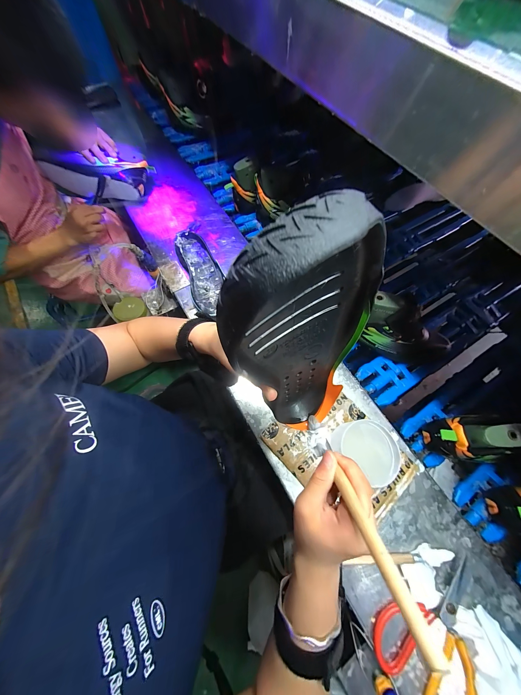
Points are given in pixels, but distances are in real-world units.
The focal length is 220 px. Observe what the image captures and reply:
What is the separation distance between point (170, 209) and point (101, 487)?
2.272ft

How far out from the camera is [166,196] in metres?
0.67

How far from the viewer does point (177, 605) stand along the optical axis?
18.2 centimetres

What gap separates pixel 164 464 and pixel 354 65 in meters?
0.54

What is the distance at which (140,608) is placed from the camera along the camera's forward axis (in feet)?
0.53

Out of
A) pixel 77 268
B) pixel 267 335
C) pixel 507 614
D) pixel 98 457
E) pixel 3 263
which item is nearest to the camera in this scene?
pixel 267 335

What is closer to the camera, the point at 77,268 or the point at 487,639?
the point at 487,639

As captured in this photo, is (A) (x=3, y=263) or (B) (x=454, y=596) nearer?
(B) (x=454, y=596)

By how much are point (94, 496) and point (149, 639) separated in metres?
0.10

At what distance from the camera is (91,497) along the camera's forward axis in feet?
0.58

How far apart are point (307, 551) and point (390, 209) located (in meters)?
0.89

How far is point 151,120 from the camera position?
2.823ft

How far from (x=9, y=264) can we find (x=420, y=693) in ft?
3.67

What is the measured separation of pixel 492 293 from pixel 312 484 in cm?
78.4

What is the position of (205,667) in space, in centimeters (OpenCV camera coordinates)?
(-8.7, 50.8, 35.8)

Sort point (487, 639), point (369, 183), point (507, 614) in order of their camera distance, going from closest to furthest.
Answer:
point (487, 639), point (507, 614), point (369, 183)

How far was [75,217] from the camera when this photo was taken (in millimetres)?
553

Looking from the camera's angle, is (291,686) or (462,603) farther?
(462,603)

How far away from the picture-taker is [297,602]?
0.21 m

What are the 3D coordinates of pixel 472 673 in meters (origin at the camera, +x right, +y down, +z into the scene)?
(0.286, 0.440, 0.304)

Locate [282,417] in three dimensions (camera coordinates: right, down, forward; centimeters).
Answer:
(2.7, 8.5, 27.4)

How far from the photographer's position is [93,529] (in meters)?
0.17

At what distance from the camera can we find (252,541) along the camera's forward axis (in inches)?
17.74
